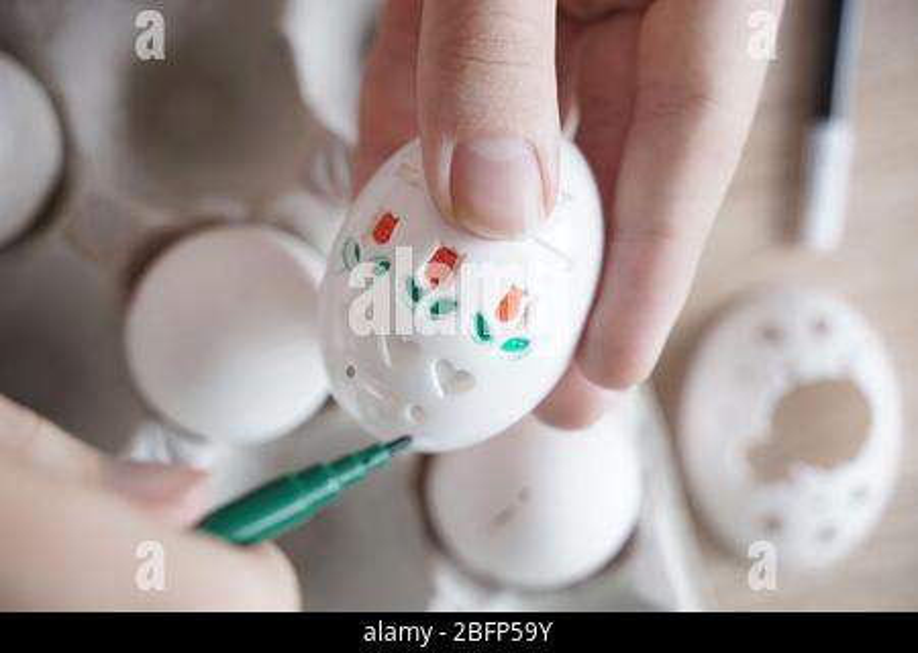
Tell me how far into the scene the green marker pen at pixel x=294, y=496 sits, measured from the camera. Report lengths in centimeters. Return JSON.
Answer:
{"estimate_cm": 27.0}
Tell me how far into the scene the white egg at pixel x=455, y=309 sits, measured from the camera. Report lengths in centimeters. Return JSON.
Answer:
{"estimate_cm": 24.1}
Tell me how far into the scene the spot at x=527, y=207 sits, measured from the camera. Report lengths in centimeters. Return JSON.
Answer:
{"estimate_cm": 23.7}
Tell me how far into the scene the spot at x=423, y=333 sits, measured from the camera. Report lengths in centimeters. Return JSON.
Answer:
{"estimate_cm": 24.1}
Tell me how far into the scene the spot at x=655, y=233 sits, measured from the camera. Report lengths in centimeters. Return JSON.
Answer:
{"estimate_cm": 28.0}
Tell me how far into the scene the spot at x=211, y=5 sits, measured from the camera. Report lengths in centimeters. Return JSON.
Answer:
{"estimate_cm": 32.2}
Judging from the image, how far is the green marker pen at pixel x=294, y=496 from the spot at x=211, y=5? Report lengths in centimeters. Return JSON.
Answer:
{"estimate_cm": 11.0}
